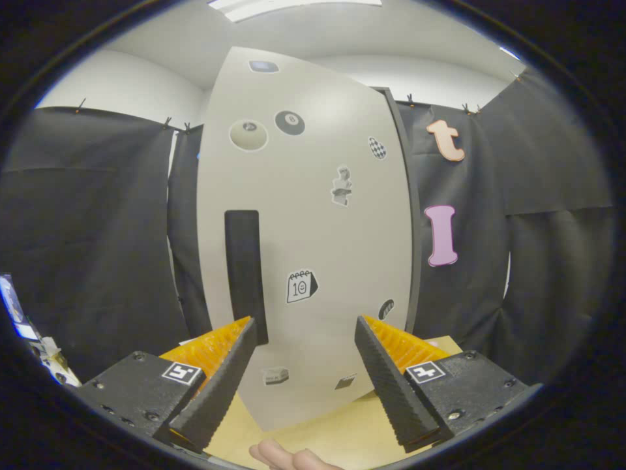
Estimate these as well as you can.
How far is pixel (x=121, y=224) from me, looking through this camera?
71.3 cm
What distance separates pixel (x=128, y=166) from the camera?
74.1 cm
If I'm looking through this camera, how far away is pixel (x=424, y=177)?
89.9 cm
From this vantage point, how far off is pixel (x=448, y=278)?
87.7 cm
